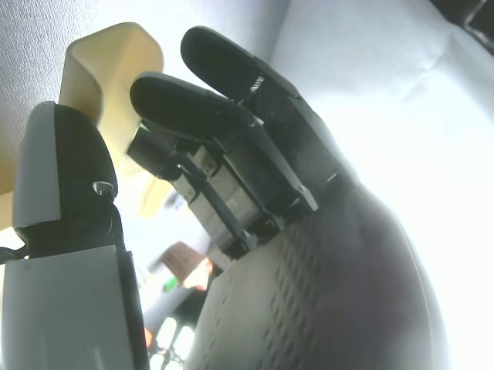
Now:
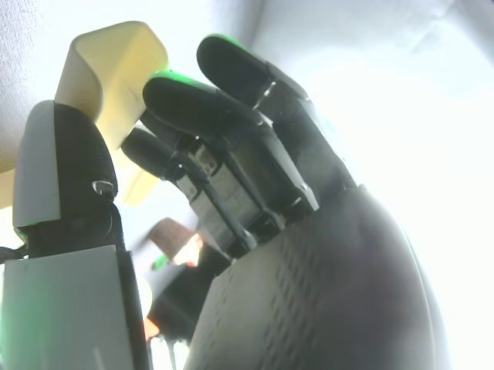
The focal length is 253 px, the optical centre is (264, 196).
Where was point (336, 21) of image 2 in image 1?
[336, 69]
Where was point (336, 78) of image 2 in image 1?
[337, 118]
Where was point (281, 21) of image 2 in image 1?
[287, 68]
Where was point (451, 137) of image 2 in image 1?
[447, 174]
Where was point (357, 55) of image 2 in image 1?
[356, 99]
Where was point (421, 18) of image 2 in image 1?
[412, 68]
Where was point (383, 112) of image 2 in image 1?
[381, 149]
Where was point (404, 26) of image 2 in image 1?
[397, 75]
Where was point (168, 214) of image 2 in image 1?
[181, 238]
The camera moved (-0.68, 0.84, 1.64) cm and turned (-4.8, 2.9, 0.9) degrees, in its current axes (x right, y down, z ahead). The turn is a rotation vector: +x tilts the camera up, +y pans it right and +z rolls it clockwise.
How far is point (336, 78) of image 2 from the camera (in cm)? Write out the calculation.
Same point in image 1: (337, 118)
Lens distortion: small
Corrected for the turn = (337, 118) rotated by (4.8, -2.9, -0.9) degrees = (324, 94)
Disparity in y = 94 - 78 = 16 px
Pixels from centre = 94 - 196 = -102 px
Depth = (focal length × move down - pixels from centre × move ahead) / disparity = (253 × 0.84 - (-102) × 1.64) / 16 = (212.52 - (-167.28)) / 16 = 379.8 / 16 = 23.7 cm
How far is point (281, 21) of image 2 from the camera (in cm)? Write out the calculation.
Same point in image 1: (287, 68)
Lens distortion: small
Corrected for the turn = (287, 68) rotated by (4.8, -2.9, -0.9) degrees = (273, 40)
Disparity in y = 40 - 21 = 19 px
Pixels from centre = 40 - 196 = -156 px
Depth = (focal length × move down - pixels from centre × move ahead) / disparity = (253 × 0.84 - (-156) × 1.64) / 19 = (212.52 - (-255.84)) / 19 = 468.36 / 19 = 24.7 cm
